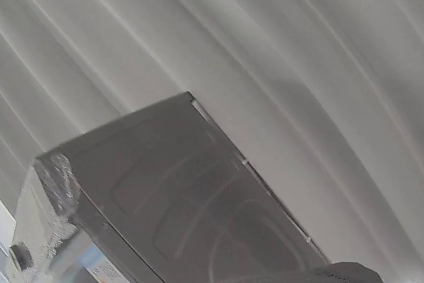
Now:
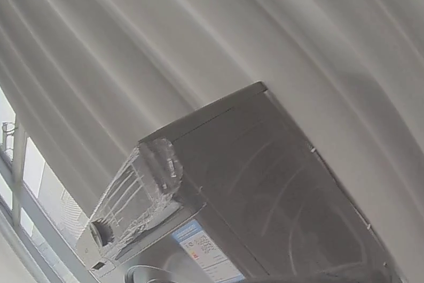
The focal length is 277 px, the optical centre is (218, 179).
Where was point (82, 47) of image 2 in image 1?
[17, 59]
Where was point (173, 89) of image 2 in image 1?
[105, 101]
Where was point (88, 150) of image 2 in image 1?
[24, 167]
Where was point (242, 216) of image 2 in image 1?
[152, 238]
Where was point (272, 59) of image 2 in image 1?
[199, 67]
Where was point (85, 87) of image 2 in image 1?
[19, 101]
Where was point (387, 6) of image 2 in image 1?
[319, 9]
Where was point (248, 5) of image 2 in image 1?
[176, 12]
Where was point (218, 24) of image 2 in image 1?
[144, 33]
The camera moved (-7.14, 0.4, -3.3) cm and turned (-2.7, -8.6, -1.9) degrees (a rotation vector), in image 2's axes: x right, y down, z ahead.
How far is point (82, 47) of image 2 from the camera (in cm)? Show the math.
Same point in image 1: (17, 59)
Lens distortion: too large to triangulate
Depth: about 97.0 cm
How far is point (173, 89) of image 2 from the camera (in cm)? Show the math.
Same point in image 1: (105, 101)
Lens distortion: too large to triangulate
Depth: about 92.4 cm
